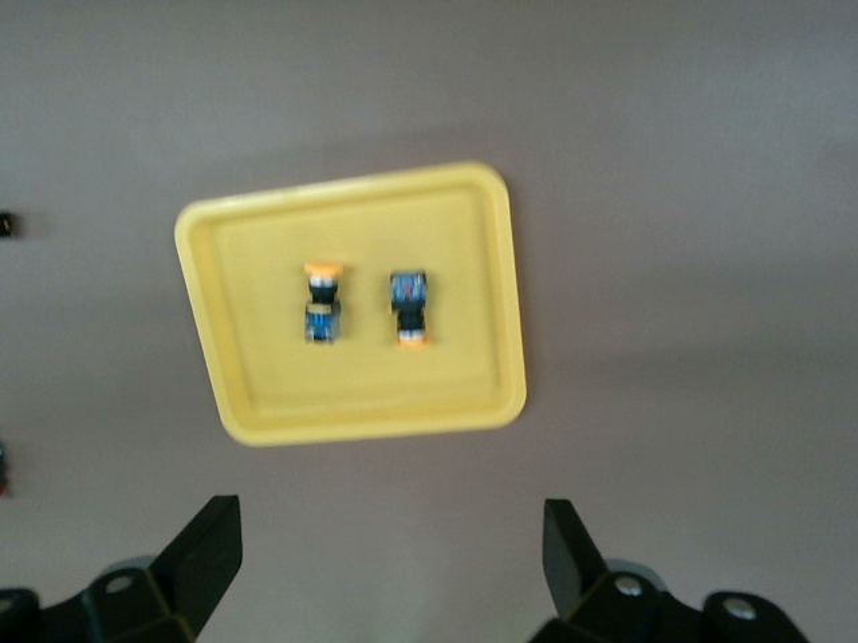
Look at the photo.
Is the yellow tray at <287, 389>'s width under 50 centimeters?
Yes.

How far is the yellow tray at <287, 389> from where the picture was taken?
Approx. 23.1 inches.

